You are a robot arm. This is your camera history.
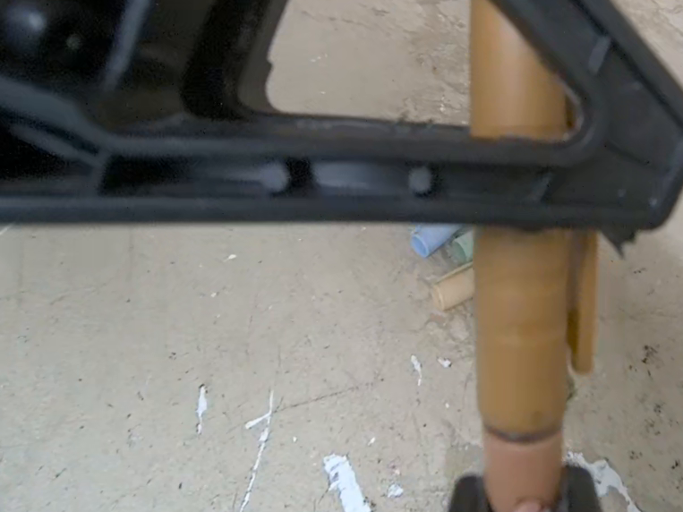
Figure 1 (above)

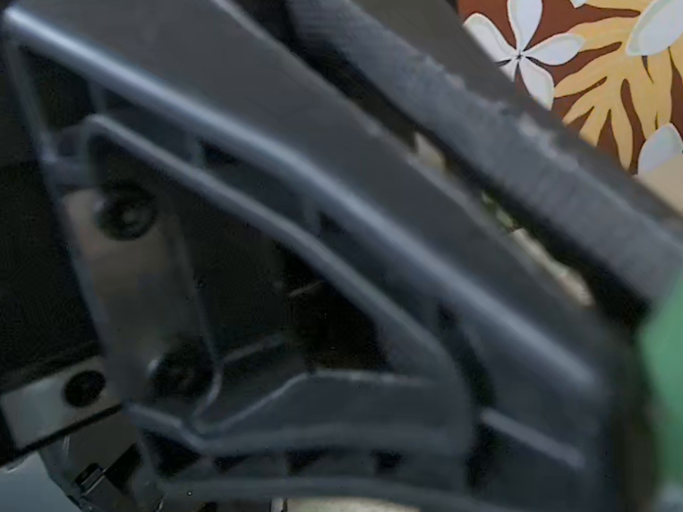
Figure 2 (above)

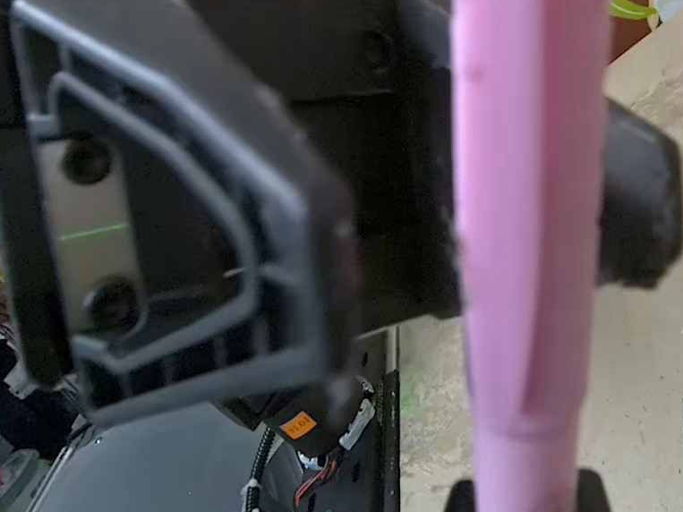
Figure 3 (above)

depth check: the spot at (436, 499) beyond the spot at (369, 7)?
Yes
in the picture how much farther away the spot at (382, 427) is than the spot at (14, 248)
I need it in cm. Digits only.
36.2
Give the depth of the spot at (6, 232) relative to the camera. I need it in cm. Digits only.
12.1
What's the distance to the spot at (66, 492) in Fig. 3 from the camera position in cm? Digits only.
88.4
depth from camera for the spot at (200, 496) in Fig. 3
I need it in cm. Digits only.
62.0
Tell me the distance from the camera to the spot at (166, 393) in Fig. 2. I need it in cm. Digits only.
9.2
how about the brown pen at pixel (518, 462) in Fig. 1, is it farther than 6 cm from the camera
Yes
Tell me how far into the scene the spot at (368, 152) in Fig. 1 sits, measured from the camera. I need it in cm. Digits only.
6.5
